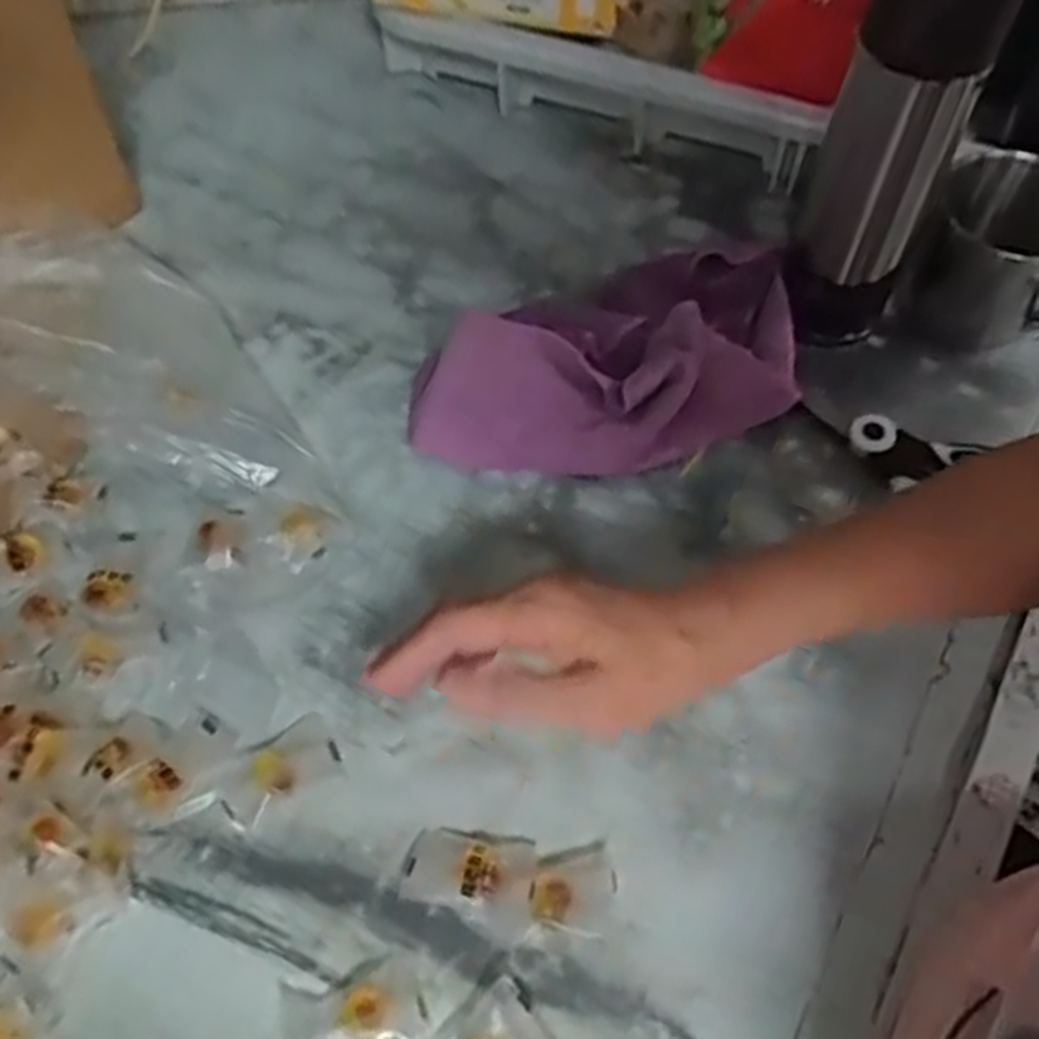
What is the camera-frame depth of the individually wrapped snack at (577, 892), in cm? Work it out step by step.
Opposite edges: (578, 846), (578, 933)
Real span parallel to the image plane ≈ 3.7 cm
Span in the image = 933 − 846 = 87 px
Focal length ≈ 950 px
Distance from the camera = focal length × real span / span in the image = 950 × 3.7 / 87 = 40.4 cm
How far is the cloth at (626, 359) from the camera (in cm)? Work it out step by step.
Opposite edges: (409, 436), (792, 322)
Real span parallel to the image plane ≈ 22.7 cm
Span in the image = √((792 − 409)² + (436 − 322)²) = 400 px
Distance from the camera = focal length × real span / span in the image = 950 × 22.7 / 400 = 53.9 cm
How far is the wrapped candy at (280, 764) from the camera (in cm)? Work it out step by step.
Opposite edges: (221, 806), (332, 731)
Real span parallel to the image plane ≈ 6.1 cm
Span in the image = √((332 − 221)² + (806 − 731)²) = 134 px
Distance from the camera = focal length × real span / span in the image = 950 × 6.1 / 134 = 43.2 cm
